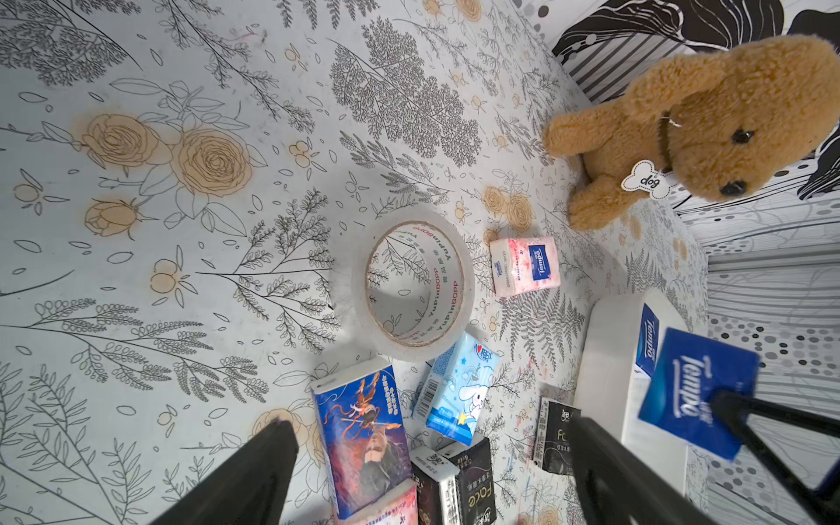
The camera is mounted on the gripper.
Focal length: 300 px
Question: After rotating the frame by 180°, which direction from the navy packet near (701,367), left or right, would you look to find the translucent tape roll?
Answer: right

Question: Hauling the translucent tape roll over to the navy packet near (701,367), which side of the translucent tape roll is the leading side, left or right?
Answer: right

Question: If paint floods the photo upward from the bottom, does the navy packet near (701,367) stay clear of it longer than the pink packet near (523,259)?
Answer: no

